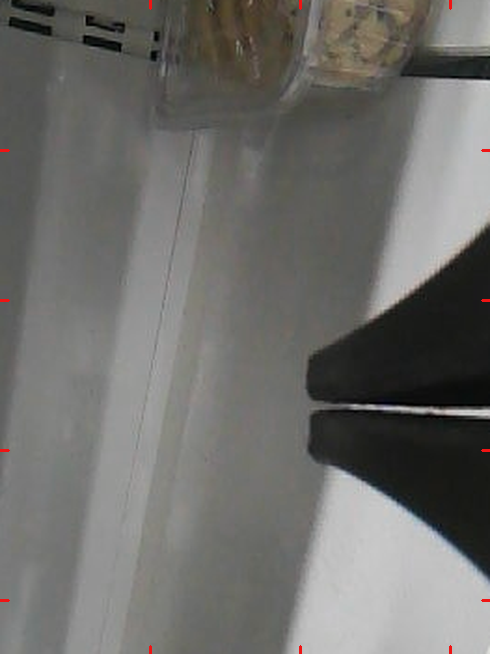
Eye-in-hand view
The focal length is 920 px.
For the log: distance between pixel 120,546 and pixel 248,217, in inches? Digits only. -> 11.2
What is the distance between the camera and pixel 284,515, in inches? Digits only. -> 22.5
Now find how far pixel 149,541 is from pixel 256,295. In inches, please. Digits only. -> 9.2
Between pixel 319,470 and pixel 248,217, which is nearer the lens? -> pixel 319,470
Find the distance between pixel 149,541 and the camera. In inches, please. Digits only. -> 28.3
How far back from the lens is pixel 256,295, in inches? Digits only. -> 24.1
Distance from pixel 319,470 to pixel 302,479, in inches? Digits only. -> 0.7
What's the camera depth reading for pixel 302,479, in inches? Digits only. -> 22.0
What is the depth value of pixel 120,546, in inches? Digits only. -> 28.4
